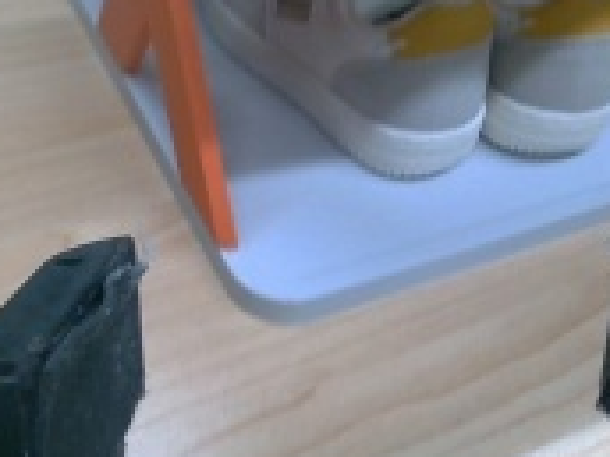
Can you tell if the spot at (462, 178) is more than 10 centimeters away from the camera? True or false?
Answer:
True.
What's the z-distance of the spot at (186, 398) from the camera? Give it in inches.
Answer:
About 9.4 inches.
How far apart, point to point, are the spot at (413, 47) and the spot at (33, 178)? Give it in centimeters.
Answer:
Around 15.1 centimeters.
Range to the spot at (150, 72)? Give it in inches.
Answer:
That's 13.1 inches.
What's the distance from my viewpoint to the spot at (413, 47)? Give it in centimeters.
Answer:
Roughly 27.6 centimeters.
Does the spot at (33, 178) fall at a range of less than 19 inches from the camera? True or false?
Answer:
True.
